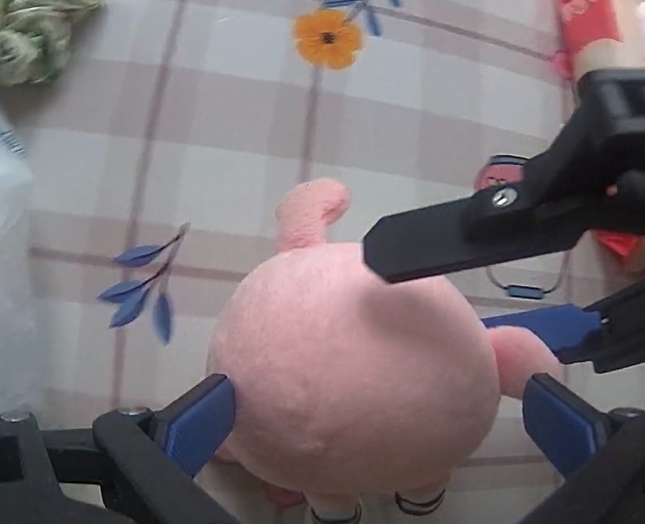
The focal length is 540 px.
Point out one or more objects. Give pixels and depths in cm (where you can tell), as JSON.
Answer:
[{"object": "pink plush toy", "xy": [353, 379]}, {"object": "checked flowered tablecloth", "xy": [230, 91], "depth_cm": 23.7}]

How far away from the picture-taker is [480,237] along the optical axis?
0.117 m

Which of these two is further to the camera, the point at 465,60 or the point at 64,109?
the point at 465,60

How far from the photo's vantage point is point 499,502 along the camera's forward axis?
0.775ft

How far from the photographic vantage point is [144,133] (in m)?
0.226

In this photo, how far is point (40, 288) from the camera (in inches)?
8.16

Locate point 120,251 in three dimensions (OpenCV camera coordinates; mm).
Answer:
(-86, -4, 217)

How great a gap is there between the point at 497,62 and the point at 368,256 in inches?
7.75

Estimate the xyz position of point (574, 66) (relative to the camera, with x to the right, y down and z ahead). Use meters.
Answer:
(0.145, -0.115, 0.274)

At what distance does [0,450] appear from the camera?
0.270 feet

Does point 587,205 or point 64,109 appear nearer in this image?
point 587,205

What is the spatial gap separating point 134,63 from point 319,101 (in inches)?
3.54

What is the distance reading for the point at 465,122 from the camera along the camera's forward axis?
0.262 meters

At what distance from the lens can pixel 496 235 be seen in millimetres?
116

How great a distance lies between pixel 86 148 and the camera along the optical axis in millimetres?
219

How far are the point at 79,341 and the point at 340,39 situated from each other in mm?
187

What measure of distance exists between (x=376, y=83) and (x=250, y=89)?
0.062 meters

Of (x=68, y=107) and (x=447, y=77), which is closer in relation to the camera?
(x=68, y=107)
